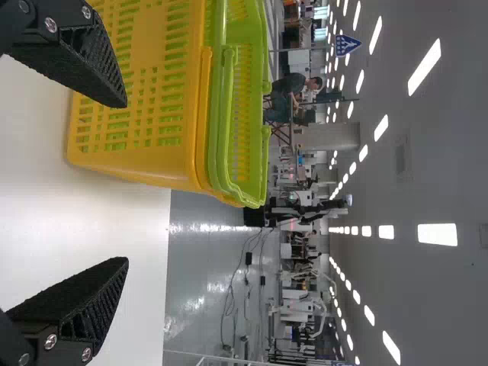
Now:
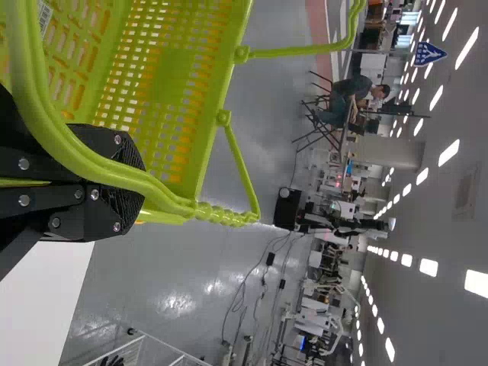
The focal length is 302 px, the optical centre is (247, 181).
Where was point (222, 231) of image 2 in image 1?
[203, 240]
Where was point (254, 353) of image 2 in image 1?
[252, 352]
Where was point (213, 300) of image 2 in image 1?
[208, 308]
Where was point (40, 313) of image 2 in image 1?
[151, 304]
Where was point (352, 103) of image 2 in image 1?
[292, 99]
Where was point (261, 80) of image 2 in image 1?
hidden
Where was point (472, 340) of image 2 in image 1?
[433, 283]
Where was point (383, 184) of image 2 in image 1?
[330, 167]
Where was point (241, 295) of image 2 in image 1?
[230, 298]
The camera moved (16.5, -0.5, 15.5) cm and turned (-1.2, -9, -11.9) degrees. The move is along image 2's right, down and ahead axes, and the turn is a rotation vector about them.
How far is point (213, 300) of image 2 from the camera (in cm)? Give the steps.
In image 1: (208, 308)
Lens distortion: small
With the camera's turn undone = (208, 308) rotated by (1.2, 9, 11.9) degrees = (231, 293)
Shift in x = 231 - 213 = 18 px
Pixels from centre = 231 - 247 = -16 px
Depth = (focal length × move right - pixels from centre × move ahead) / shift = (302 × 16.5 - (-16) × 15.5) / 18 = (4983 - (-248)) / 18 = 5231 / 18 = 290.6 cm
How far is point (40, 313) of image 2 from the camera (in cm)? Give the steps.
In image 1: (151, 304)
Lens distortion: small
With the camera's turn undone = (151, 304) rotated by (1.2, 9, 11.9) degrees = (180, 275)
Shift in x = 180 - 40 = 140 px
Pixels from centre = 180 - 247 = -67 px
Depth = (focal length × move right - pixels from centre × move ahead) / shift = (302 × 16.5 - (-67) × 15.5) / 140 = (4983 - (-1038.5)) / 140 = 6021.5 / 140 = 43.0 cm
